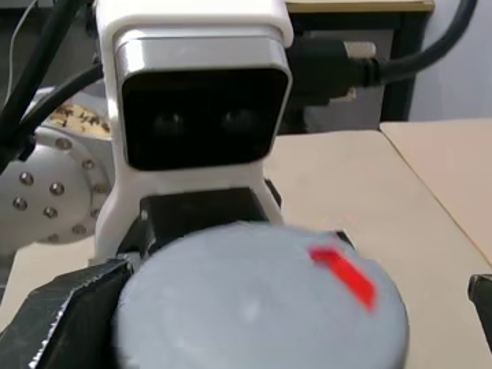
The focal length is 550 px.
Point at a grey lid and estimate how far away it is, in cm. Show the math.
Location: (259, 335)
Opposite edges: (117, 344), (406, 344)
Size in the image = 406 - 117 = 289 px
True size ≈ 4.4 cm
Depth = focal length * true size / size in the image = 550 * 4.4 / 289 = 8.4 cm
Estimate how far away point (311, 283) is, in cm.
9.0
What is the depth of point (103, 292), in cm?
8.3
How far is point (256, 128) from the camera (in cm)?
15.1
